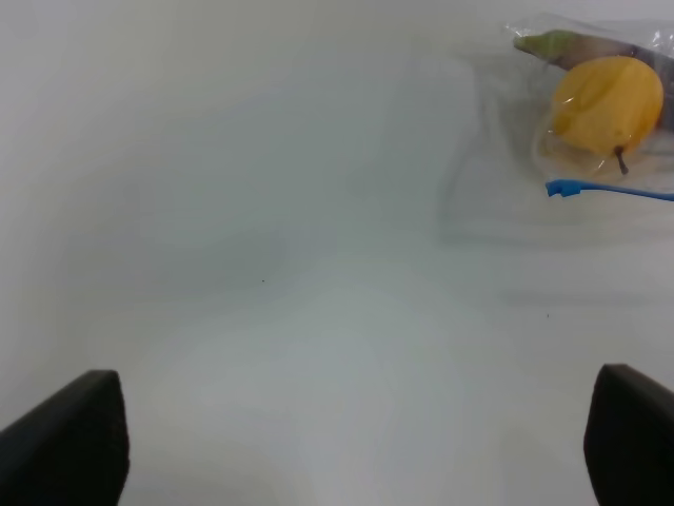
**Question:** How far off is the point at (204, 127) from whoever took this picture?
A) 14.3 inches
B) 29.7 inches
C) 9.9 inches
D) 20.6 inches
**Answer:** D

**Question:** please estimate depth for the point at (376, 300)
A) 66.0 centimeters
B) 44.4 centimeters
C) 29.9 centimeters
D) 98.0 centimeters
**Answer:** B

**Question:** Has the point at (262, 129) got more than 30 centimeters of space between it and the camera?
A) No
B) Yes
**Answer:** B

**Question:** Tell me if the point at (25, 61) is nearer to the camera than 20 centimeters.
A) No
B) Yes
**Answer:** A

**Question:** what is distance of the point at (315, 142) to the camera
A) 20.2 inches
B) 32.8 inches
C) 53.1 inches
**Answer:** A

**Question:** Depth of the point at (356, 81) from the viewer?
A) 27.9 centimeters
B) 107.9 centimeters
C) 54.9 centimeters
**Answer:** C

